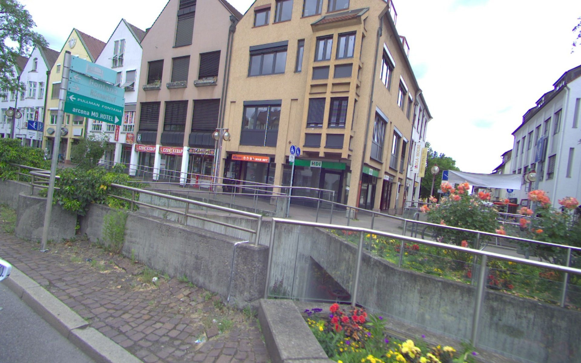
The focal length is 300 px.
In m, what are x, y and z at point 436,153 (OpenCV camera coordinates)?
(29.08, -6.92, 60.05)

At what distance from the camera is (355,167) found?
1560cm

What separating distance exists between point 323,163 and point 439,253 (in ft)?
33.7

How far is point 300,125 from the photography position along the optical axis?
17391 mm

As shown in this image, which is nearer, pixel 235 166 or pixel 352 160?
pixel 352 160

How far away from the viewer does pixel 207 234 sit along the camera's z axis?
12526 millimetres

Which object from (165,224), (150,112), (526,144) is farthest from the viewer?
(526,144)

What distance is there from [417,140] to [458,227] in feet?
81.6

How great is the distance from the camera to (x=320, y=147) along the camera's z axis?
52.0ft

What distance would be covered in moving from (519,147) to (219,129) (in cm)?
3222

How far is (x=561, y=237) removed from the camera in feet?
16.3

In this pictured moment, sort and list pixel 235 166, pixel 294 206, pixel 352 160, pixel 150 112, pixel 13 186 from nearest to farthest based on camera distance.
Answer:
pixel 13 186
pixel 352 160
pixel 294 206
pixel 235 166
pixel 150 112

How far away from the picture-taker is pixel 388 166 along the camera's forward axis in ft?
67.9

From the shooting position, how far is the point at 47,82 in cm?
4012

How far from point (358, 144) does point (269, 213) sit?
19.1 feet

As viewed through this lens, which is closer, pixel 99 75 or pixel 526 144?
pixel 99 75

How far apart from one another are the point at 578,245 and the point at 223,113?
19084 millimetres

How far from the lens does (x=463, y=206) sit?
5899 mm

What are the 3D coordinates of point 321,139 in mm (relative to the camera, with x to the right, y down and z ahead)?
(1567, -2549, 15939)

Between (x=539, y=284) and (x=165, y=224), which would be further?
(x=165, y=224)

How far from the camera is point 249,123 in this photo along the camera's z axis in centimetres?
1989

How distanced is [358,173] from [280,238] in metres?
6.70

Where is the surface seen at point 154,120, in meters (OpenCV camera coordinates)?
(-11.96, -5.76, 26.00)
